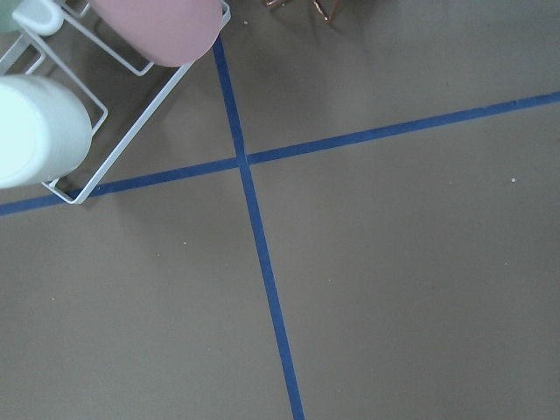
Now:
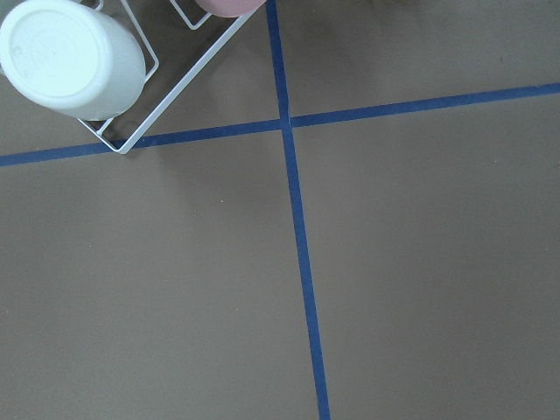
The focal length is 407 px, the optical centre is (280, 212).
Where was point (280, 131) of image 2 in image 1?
[238, 169]
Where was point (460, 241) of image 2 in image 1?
[422, 263]
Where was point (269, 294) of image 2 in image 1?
[239, 333]
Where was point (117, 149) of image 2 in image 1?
[72, 200]
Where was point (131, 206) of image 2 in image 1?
[92, 257]
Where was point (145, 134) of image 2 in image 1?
[100, 182]
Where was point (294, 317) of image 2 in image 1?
[266, 353]
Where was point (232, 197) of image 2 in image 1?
[194, 239]
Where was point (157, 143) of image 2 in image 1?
[113, 191]
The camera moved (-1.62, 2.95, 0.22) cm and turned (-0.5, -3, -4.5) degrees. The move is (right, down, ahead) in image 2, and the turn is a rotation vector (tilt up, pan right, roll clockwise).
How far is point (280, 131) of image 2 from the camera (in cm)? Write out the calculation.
Match in image 1: (238, 169)
Lens distortion: small
With the camera's turn undone = (238, 169) rotated by (0.5, 3, 4.5) degrees = (263, 163)
Shift in y = 163 − 131 = 32 px
Pixels from centre = 163 − 212 = -49 px
Depth = (focal length × move down − pixels from centre × move ahead) ÷ shift = (407 × 2.95 − (-49) × 0.22) ÷ 32 = (1200.65 − (-10.78)) ÷ 32 = 1211.43 ÷ 32 = 37.9 cm
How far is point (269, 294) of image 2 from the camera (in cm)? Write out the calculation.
Match in image 1: (239, 333)
Lens distortion: small
With the camera's turn undone = (239, 333) rotated by (0.5, 3, 4.5) degrees = (251, 326)
Shift in y = 326 − 294 = 32 px
Pixels from centre = 326 − 212 = 114 px
Depth = (focal length × move down − pixels from centre × move ahead) ÷ shift = (407 × 2.95 − 114 × 0.22) ÷ 32 = (1200.65 − 25.08) ÷ 32 = 1175.57 ÷ 32 = 36.7 cm
